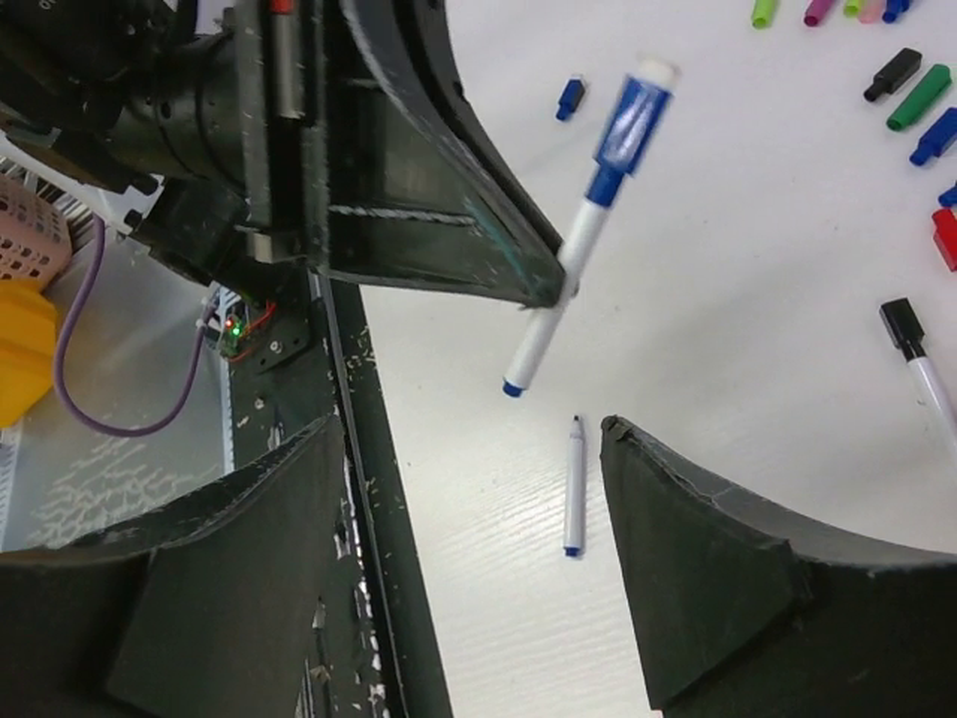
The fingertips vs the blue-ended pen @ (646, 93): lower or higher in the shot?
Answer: lower
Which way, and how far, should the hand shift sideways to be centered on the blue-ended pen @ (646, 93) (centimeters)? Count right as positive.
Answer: 5
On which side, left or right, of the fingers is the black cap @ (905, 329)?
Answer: right
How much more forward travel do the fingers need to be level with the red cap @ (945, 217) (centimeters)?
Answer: 17
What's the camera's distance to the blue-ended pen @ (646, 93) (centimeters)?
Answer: 15
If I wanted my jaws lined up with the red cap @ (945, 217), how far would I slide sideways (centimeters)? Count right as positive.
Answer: 25
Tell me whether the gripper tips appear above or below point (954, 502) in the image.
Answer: above
